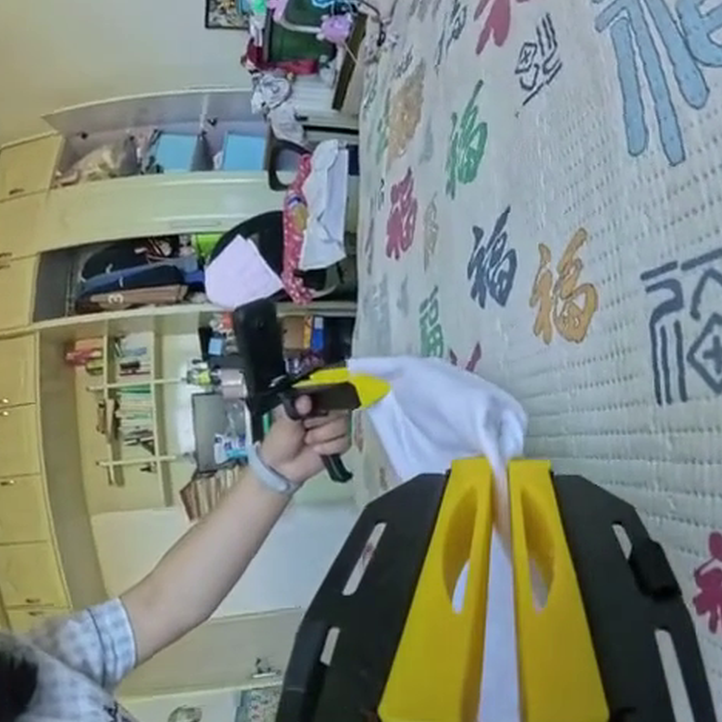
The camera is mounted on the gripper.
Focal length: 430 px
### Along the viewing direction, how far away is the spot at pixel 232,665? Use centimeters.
Roughly 235.8 cm

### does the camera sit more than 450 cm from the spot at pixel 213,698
No

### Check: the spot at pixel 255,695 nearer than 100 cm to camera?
No

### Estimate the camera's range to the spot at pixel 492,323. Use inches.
Roughly 13.1 in

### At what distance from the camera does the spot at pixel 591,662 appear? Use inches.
Roughly 1.9 in

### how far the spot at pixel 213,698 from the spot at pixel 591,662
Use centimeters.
Roughly 284.1 cm

